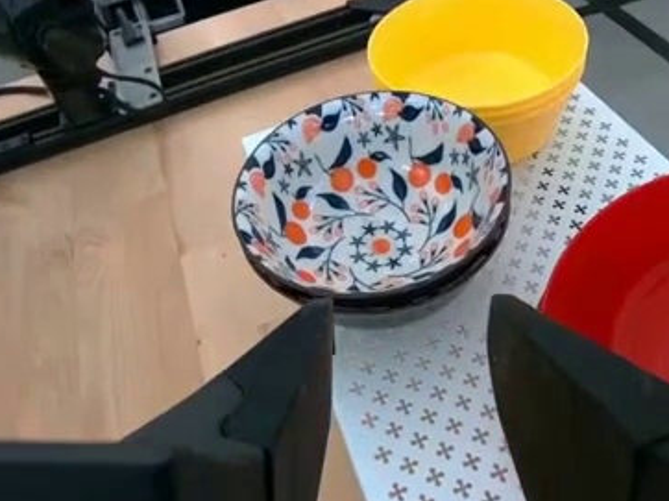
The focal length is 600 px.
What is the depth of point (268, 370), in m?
0.075
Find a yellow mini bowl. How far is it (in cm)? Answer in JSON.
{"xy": [479, 45], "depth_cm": 37.2}
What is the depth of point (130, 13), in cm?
221.5
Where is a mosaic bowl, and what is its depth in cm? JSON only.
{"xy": [372, 187], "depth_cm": 31.2}
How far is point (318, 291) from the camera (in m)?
0.230
